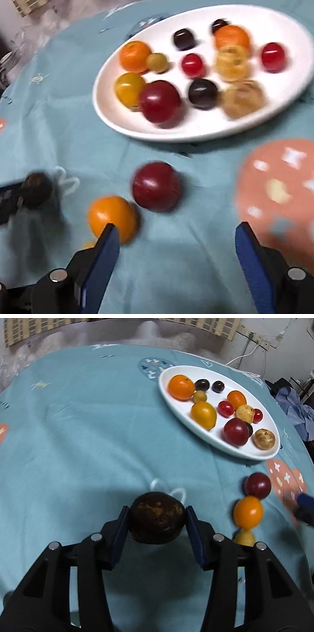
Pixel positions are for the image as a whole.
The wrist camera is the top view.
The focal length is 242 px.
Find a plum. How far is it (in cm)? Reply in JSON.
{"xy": [157, 186], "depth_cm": 17.1}
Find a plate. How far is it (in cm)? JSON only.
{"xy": [300, 39], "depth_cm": 21.1}
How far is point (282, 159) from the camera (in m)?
0.18
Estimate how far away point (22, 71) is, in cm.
51.6
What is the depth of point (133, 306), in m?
0.15
